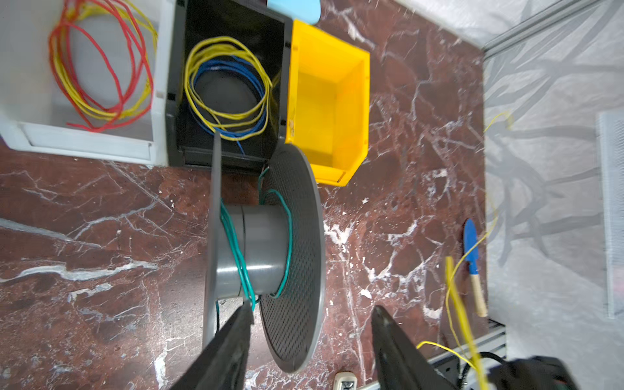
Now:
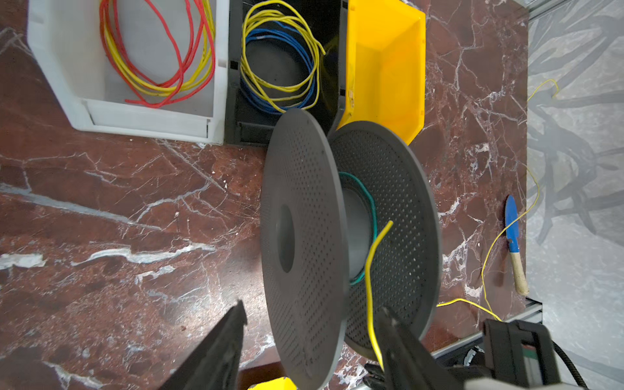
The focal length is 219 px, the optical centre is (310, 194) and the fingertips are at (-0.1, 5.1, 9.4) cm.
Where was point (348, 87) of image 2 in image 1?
[289, 117]
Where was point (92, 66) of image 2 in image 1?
[37, 91]
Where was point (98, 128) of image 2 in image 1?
[37, 149]
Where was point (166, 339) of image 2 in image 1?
[97, 359]
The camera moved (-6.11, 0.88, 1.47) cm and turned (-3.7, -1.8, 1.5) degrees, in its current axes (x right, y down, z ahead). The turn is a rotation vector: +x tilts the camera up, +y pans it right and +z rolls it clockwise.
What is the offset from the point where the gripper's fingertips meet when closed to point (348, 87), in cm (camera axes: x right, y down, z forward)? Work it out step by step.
Same point in image 1: (289, 117)
Lens distortion: small
Without the rotation = (289, 117) rotated by (3.7, 1.8, -1.5) degrees = (293, 101)
Parallax in x = 293 - 348 = -55 px
Pixels from centre = 293 - 310 = -17 px
Depth = (focal length * move right - pixels from centre * move ahead) / parallax = (219 * (-6.11) - (-17) * 1.47) / (-55) = (-1338.09 - (-24.99)) / (-55) = -1313.1 / (-55) = 23.9 cm
Right of the camera: about 4.1 cm
Down from the camera: about -11.0 cm
Offset = (right, down, depth) - fingertips = (4.1, -11.0, 23.9) - (-0.1, 5.1, 9.4) = (4.2, -16.1, 14.5) cm
Is that point where the fingertips would close? no
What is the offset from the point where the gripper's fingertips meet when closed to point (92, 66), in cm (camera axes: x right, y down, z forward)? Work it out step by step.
Same point in image 1: (37, 91)
Lens distortion: small
Without the rotation = (37, 91) rotated by (3.7, 1.8, -1.5) degrees = (43, 85)
Parallax in x = 43 - 92 = -49 px
Pixels from centre = 43 - 310 = -267 px
Depth = (focal length * move right - pixels from centre * move ahead) / parallax = (219 * (-6.11) - (-267) * 1.47) / (-49) = (-1338.09 - (-392.49)) / (-49) = -945.6 / (-49) = 19.3 cm
Right of the camera: about -19.3 cm
Down from the camera: about -10.6 cm
Offset = (right, down, depth) - fingertips = (-19.3, -10.6, 19.3) - (-0.1, 5.1, 9.4) = (-19.2, -15.7, 9.9) cm
Is that point where the fingertips would close? no
